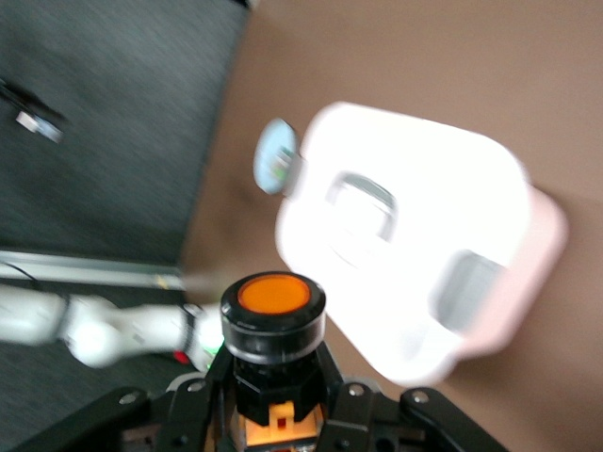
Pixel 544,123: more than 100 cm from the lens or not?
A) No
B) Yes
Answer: A
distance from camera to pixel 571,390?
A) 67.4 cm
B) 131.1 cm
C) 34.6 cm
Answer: C
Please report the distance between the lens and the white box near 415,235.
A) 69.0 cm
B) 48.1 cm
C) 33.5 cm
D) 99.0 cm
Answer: C
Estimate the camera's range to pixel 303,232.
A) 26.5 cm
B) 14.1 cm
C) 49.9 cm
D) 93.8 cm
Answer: C
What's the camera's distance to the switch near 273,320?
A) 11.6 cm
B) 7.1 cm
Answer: A
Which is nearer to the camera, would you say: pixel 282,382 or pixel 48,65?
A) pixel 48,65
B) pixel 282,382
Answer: B
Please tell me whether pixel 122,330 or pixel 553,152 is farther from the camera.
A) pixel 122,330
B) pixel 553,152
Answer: A
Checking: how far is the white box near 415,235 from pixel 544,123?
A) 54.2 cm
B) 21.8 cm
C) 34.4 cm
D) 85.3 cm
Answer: B
